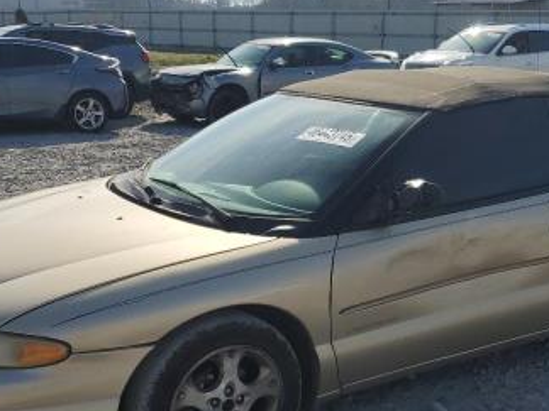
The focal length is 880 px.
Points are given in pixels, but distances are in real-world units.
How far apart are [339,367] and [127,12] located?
45.9m

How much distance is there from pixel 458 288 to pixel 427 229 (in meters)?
0.32

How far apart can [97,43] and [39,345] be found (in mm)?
13022

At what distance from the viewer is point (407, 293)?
3.66 meters

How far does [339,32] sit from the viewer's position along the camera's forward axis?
39407 mm

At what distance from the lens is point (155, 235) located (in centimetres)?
355

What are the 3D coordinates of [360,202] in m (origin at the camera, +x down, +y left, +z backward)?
(-0.01, -0.35, -3.61)

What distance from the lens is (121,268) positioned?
129 inches

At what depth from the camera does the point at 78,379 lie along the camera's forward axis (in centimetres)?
305

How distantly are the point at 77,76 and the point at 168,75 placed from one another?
161 cm

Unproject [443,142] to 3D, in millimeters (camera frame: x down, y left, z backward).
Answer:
(-283, -762, -3954)

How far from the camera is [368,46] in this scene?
38174 mm

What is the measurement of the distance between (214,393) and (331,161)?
117 centimetres

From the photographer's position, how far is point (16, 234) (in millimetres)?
3783

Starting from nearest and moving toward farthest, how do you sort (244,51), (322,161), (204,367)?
1. (204,367)
2. (322,161)
3. (244,51)

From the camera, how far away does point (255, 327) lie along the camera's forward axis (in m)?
3.30

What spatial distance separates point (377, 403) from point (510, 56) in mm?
14368

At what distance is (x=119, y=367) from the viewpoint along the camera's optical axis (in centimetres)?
310

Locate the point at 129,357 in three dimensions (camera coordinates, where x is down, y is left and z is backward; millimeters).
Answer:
(541, 512, -3103)

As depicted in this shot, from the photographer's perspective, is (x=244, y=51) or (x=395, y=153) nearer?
(x=395, y=153)

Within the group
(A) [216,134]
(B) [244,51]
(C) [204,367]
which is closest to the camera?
(C) [204,367]

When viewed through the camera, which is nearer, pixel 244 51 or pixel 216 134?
pixel 216 134

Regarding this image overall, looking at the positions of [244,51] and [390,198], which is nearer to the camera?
[390,198]
